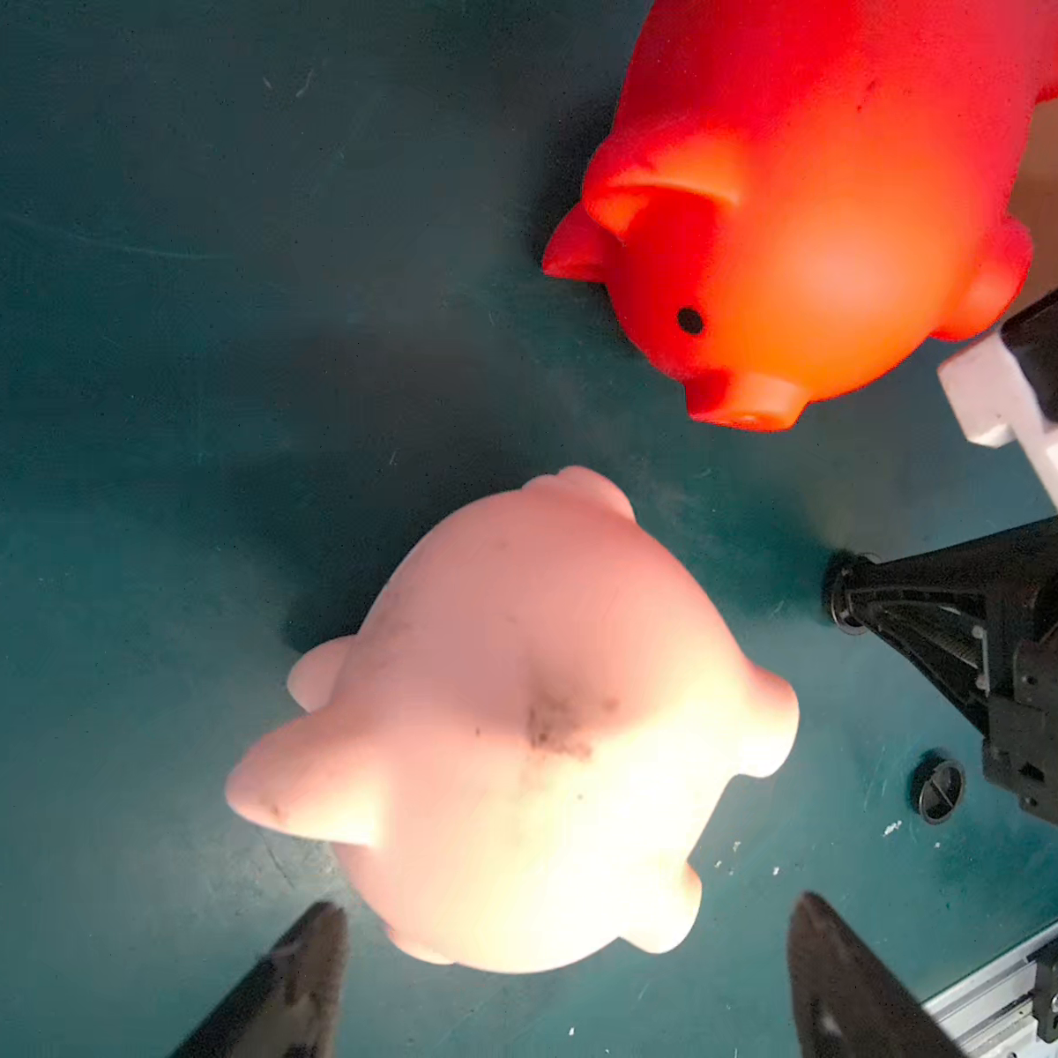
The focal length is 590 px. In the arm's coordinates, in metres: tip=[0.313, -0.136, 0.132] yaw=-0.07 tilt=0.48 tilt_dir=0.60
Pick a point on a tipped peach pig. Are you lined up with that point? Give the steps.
Tipped peach pig: at (532, 733)
Where the gripper would land: (533, 823)
Offset right in the image ≈ 0.001 m
Offset up in the image ≈ 0.016 m
Image right, in the arm's axes = (cos(yaw), sin(yaw)) = (cos(-0.07), sin(-0.07)) = (0.998, -0.070)
Image up, in the arm's axes = (-sin(yaw), cos(yaw)) = (0.070, 0.998)
Move = offset right · image right + offset up · image up = 0.001 · (0.998, -0.070) + 0.016 · (0.070, 0.998) = (0.002, 0.016) m
Target = tip + move = (0.313, -0.136) + (0.002, 0.016) = (0.315, -0.120) m
Length of the move = √(0.002² + 0.016²) = 0.016 m
Lined up (within 0.02 m)? 0.016 < 0.02, so yes
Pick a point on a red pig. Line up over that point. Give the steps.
Red pig: at (808, 210)
Where the gripper would land: (533, 823)
Offset right in the image ≈ 0.067 m
Offset up in the image ≈ 0.110 m
Image right, in the arm's axes = (cos(yaw), sin(yaw)) = (cos(-0.07), sin(-0.07)) = (0.998, -0.070)
Image up, in the arm's axes = (-sin(yaw), cos(yaw)) = (0.070, 0.998)
Move = offset right · image right + offset up · image up = 0.067 · (0.998, -0.070) + 0.110 · (0.070, 0.998) = (0.075, 0.105) m
Target = tip + move = (0.313, -0.136) + (0.075, 0.105) = (0.388, -0.031) m
Length of the move = √(0.075² + 0.105²) = 0.129 m
Already lined up (within 0.02 m)? 0.129 ≥ 0.02, so no
